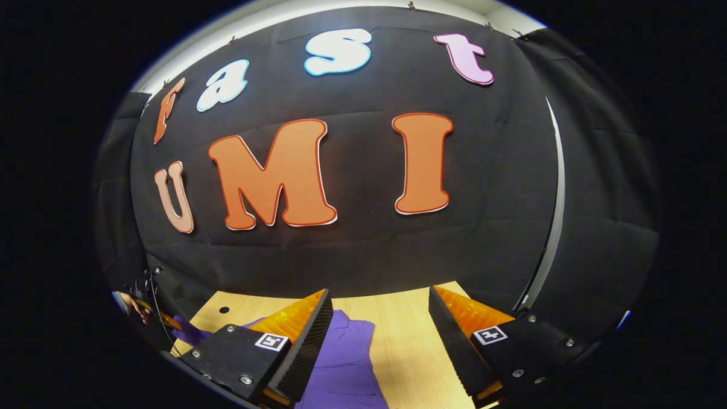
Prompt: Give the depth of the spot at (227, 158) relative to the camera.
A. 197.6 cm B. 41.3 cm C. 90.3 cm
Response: B

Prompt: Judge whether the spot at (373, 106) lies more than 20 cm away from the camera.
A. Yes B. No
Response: A

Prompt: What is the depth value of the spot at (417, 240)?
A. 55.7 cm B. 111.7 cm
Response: A

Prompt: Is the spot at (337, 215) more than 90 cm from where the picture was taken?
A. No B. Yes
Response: A

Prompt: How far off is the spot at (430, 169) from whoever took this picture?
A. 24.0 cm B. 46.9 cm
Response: B

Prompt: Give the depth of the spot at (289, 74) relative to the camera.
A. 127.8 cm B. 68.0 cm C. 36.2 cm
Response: C

